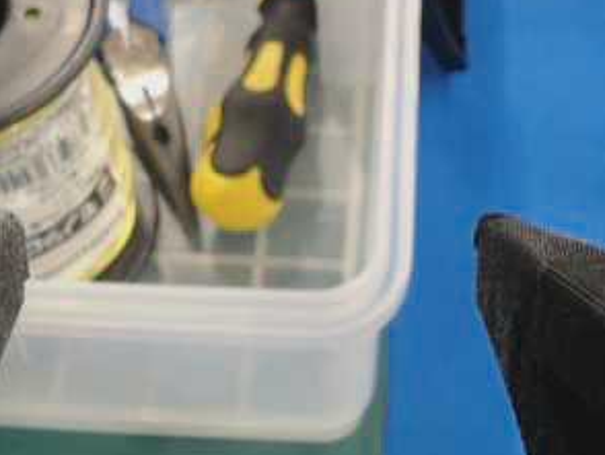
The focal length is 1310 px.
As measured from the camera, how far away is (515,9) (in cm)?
43.2

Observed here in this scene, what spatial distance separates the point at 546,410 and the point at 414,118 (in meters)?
0.17

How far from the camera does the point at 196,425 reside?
1.089 ft

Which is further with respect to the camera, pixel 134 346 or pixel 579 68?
pixel 579 68

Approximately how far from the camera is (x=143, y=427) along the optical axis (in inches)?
13.26

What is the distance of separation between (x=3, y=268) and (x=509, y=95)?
277 millimetres

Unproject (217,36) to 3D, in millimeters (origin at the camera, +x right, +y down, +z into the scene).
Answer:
(-28, -62, 425)

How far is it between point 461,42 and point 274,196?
0.306ft

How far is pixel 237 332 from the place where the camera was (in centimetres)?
27.7

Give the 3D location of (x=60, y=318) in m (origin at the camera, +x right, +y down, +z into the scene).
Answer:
(-0.052, 0.019, 0.280)

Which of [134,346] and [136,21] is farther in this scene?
[136,21]

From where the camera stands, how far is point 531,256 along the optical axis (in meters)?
0.14

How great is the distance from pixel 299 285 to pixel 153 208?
48 mm

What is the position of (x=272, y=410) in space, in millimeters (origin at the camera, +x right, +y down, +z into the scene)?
(-7, 45, 321)

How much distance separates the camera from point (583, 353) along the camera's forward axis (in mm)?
127

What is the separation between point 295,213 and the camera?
0.38 metres

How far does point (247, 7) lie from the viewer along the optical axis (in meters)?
0.43

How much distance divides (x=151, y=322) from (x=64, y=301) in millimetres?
19

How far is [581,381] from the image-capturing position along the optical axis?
0.13 m
